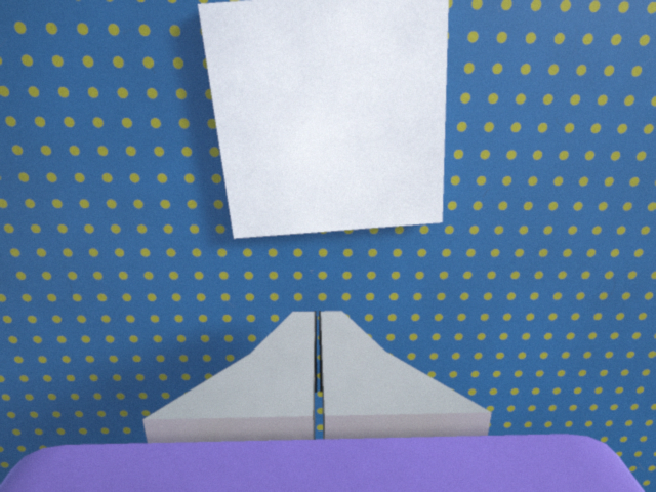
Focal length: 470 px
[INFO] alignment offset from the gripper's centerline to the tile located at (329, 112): 0 centimetres to the right, 6 centimetres up
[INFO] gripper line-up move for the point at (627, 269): 11 centimetres to the right, 0 centimetres up
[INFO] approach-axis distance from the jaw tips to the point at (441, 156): 2 centimetres
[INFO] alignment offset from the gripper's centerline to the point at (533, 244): 7 centimetres to the right, 1 centimetre up
